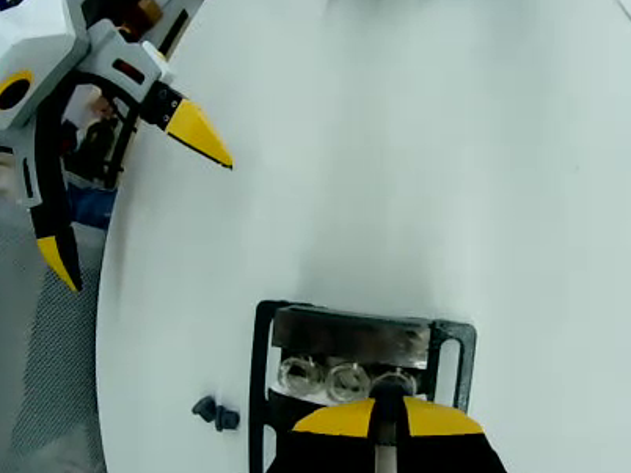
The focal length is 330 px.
(1) How far does the camera sit from the spot at (220, 112) (centimeters)? Reply in plain English.
Solution: Around 26.6 centimeters.
(2) The spot at (118, 194) or the spot at (547, 379), which one's closer? Reply in plain English.
Solution: The closer one is the spot at (547, 379).
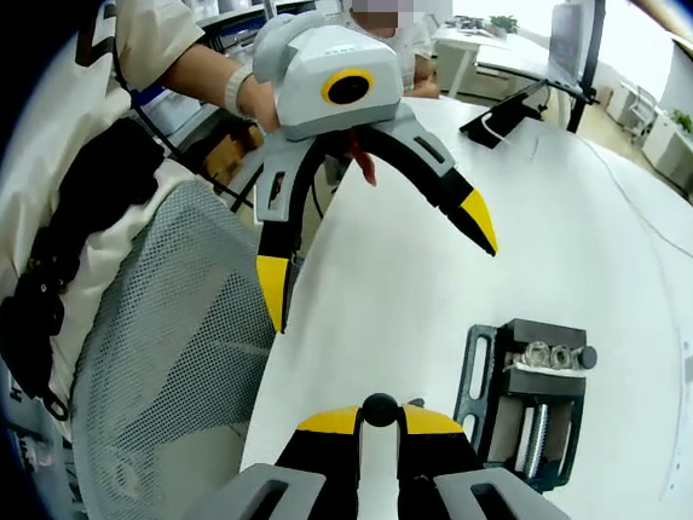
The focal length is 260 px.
(3) How far does the camera sit from the spot at (475, 87) (centimeters)? Reply in plain English.
Solution: Around 225.3 centimeters.
(4) The spot at (345, 240) or the spot at (481, 91), which one's closer? Reply in plain English.
Solution: The closer one is the spot at (345, 240).
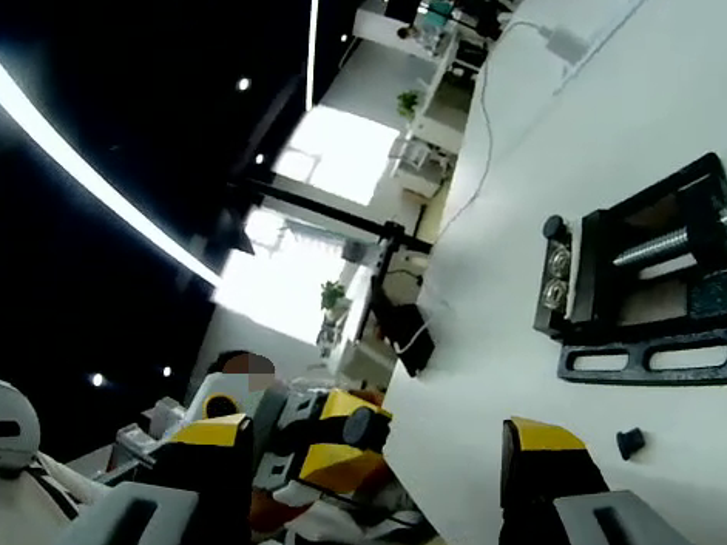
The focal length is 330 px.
(5) How far does the camera sit from the spot at (573, 352) (centimeters)? Reply in plain English.
Solution: Around 20.5 centimeters.
(6) The spot at (243, 291) or the spot at (618, 260), which one's closer? Reply in plain English.
Solution: The closer one is the spot at (618, 260).
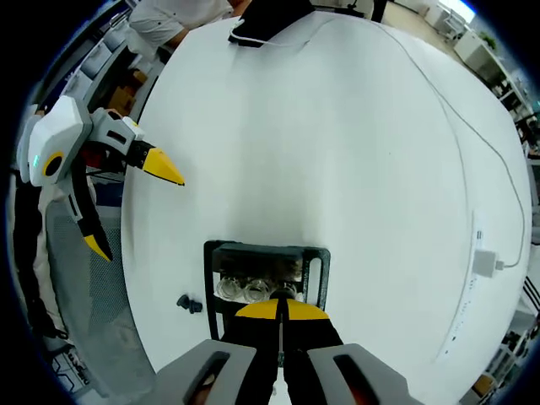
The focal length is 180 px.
(7) How far does the camera sit from the spot at (351, 149) (centimeters)? Reply in plain English.
Solution: Around 18.0 centimeters.
